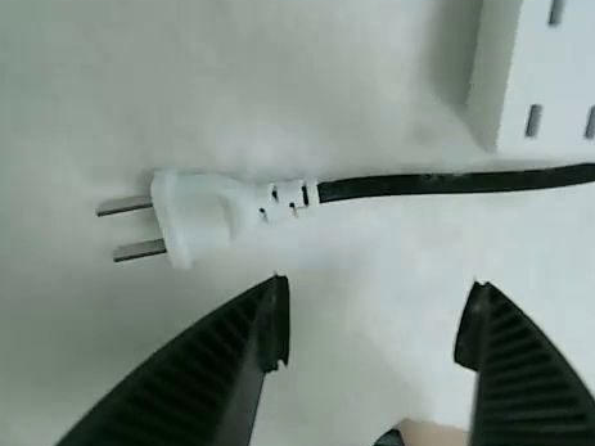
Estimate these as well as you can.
Input: Please tell me the depth of the white two-prong plug @ (197, 215) as seen from the camera. (in millimeters) Number only.
Output: 151
Input: What's the distance to the white plastic outlet block @ (569, 35) from the camera position? (in millimeters) Number only.
Output: 114
Input: How far is point (436, 82) away from the white two-prong plug @ (197, 215)? (in millimeters) Number only.
Output: 68
Input: In this picture, how far from the camera is point (436, 82)? (in millimeters) Number only.
Output: 134
Input: What is the depth value of point (107, 165)? (in millimeters) Number only.
Output: 147
